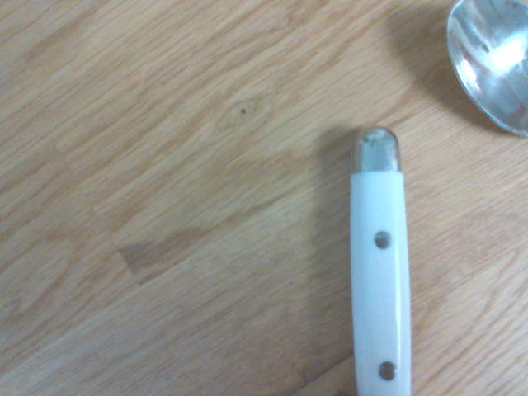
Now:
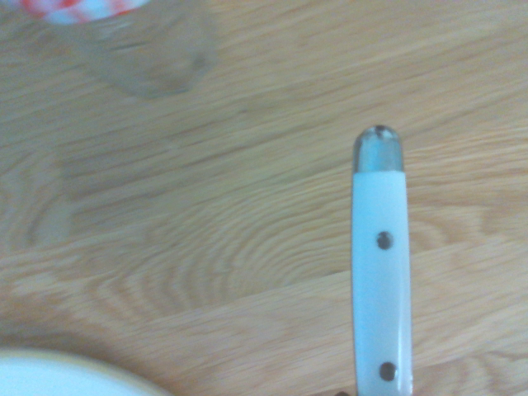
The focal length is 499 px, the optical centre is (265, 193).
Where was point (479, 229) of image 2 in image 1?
out of view
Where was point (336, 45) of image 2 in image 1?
out of view
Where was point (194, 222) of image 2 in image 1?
out of view
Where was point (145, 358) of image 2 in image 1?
out of view
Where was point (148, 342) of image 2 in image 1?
out of view
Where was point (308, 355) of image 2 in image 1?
out of view
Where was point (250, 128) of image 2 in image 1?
out of view
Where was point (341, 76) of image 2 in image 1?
out of view
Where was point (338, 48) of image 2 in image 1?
out of view
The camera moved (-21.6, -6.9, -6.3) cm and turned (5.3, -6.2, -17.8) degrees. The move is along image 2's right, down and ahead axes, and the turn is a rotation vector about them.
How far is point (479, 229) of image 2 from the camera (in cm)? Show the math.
Same point in image 1: out of view, so can't triangulate
Depth ≈ 23.3 cm
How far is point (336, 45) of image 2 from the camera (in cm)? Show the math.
Same point in image 1: out of view, so can't triangulate
Depth ≈ 24.3 cm
